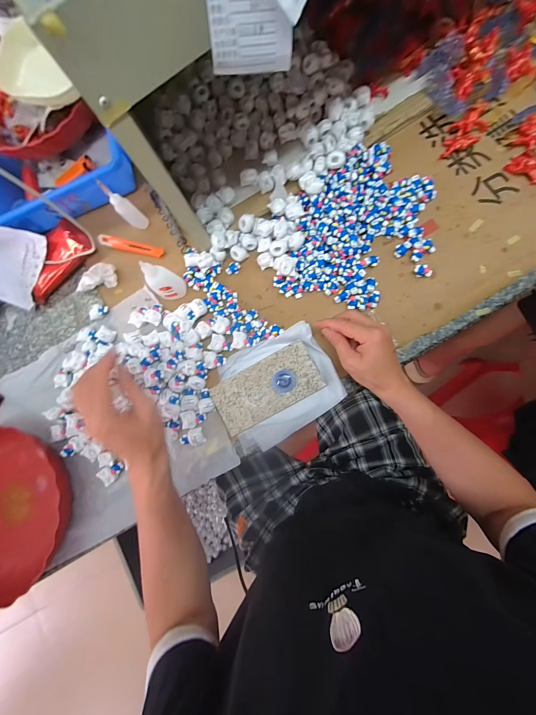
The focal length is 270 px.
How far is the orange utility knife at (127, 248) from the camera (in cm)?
44.7
